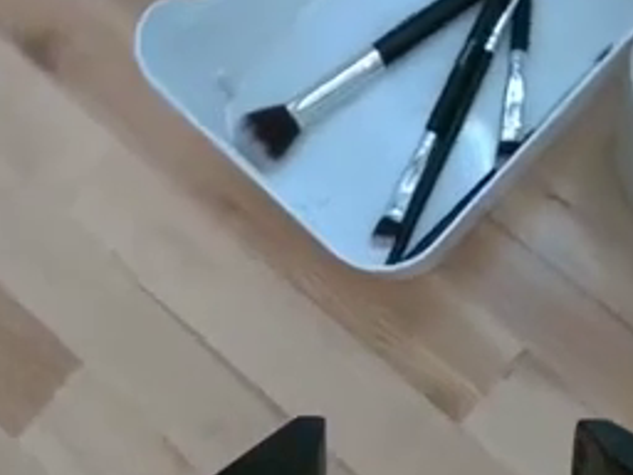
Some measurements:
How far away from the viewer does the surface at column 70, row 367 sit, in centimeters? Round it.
37 cm

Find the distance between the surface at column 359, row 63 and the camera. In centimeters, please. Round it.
36 cm

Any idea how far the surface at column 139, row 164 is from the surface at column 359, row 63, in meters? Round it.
0.11 m

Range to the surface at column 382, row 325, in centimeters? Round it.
35 cm

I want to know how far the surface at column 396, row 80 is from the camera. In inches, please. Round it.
14 in

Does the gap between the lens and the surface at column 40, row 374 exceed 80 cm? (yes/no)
no

